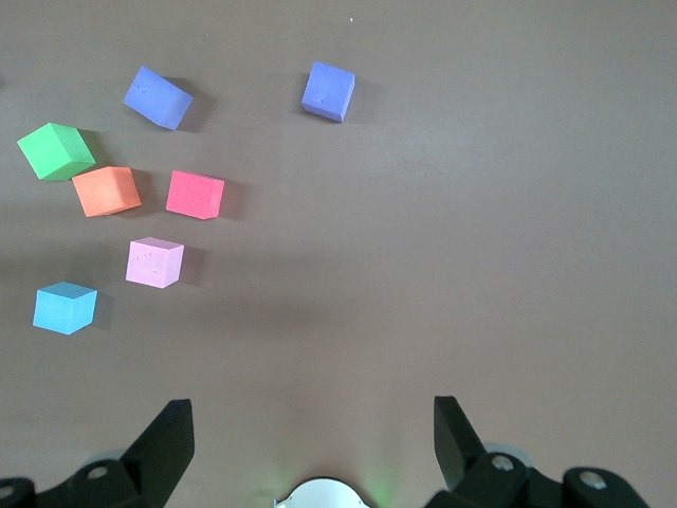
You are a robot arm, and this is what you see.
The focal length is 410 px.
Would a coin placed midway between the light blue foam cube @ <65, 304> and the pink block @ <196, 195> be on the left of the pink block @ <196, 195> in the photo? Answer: yes
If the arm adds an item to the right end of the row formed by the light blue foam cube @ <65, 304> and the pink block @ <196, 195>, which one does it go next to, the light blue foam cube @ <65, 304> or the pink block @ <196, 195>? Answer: the pink block
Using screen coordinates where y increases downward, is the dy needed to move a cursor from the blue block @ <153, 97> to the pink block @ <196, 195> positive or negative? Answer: positive
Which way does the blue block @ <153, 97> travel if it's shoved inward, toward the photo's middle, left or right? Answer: right
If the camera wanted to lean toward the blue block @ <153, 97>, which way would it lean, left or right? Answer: left
